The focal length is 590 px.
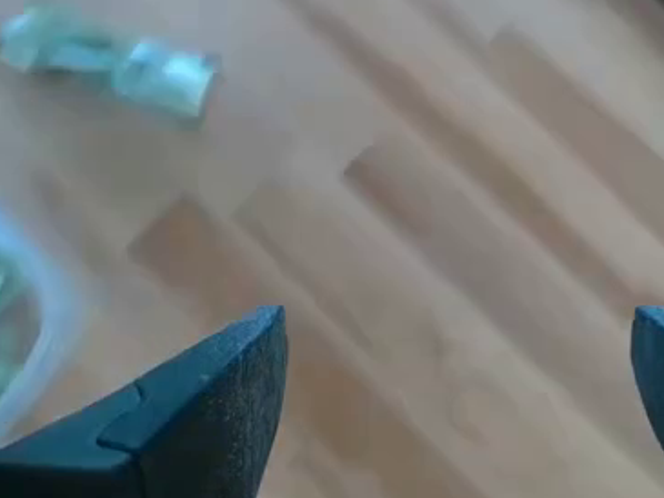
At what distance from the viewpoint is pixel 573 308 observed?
10.48 inches

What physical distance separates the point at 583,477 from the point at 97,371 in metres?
0.221

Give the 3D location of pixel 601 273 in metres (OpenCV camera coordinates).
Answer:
(0.128, 0.012, 0.267)

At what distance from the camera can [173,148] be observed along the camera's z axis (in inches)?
11.10

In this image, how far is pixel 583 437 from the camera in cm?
26.0

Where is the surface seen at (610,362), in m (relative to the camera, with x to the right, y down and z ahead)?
(0.130, 0.053, 0.263)

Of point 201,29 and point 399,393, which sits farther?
point 201,29

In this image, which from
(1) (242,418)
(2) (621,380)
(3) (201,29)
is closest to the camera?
(1) (242,418)

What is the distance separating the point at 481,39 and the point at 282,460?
0.715ft

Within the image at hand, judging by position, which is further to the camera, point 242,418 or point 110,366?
point 110,366

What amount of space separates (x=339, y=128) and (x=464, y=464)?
0.540 feet

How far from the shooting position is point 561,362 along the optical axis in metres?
0.264

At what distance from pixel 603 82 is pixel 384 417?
193mm

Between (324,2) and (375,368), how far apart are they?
17.6 cm

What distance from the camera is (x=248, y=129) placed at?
0.282 meters

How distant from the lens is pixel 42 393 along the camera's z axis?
27.4 centimetres

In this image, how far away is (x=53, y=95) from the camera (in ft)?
0.941

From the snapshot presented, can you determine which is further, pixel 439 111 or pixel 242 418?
pixel 439 111

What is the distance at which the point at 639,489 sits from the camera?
10.12 inches

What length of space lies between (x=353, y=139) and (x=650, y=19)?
16.5cm

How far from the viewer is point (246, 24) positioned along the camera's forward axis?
0.941ft

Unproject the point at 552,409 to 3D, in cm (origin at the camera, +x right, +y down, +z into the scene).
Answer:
(10.1, 7.4, 26.2)

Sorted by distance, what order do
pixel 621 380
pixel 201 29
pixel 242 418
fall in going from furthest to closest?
1. pixel 201 29
2. pixel 621 380
3. pixel 242 418
